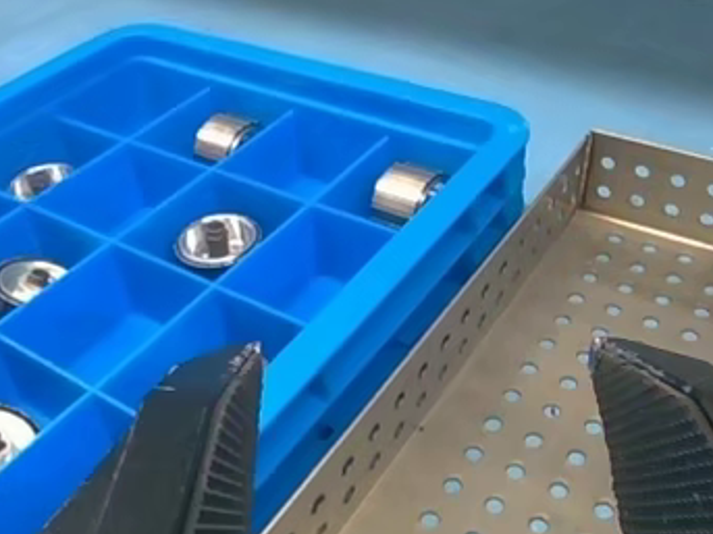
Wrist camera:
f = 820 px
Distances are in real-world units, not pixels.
Question: Next, the distance between the spot at pixel (404, 235) and the spot at pixel (235, 412).
Answer: 212 mm.

Question: What's the depth to the spot at pixel (624, 86)?
Answer: 478 mm.

Question: What is the Euclidean distance between the spot at pixel (138, 138) and the spot at pixel (533, 520)?
Answer: 247 mm.

Question: Which lies at the greater depth: the spot at pixel (138, 138) or the spot at pixel (404, 235)?
Answer: The spot at pixel (138, 138).

Question: How far from the camera would you say the spot at pixel (235, 412) is?
Answer: 84 mm.

Question: Is the spot at pixel (82, 522) farther from the camera than the spot at pixel (533, 520), or is it the other way around?
Answer: The spot at pixel (533, 520).

Question: Camera-to-spot at pixel (61, 524) range?
Answer: 68 mm.

Question: Let me check the distance from the spot at pixel (61, 524) to the spot at pixel (82, 522).
Answer: 2 mm.

